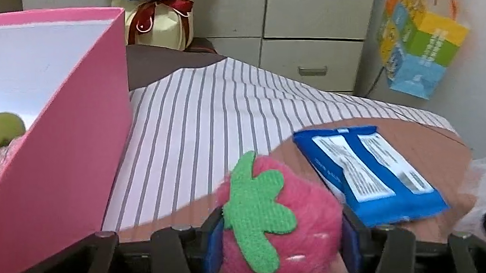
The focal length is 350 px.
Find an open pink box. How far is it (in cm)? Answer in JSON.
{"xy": [54, 140], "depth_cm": 13.4}
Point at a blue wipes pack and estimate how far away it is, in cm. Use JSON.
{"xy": [365, 173], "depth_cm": 25.5}
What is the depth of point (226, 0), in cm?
93.0
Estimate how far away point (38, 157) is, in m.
0.118
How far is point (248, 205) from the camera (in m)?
0.136
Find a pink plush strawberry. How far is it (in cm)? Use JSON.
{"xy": [304, 254], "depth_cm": 12.4}
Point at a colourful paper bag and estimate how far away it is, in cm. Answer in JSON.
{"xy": [422, 50], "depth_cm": 67.7}
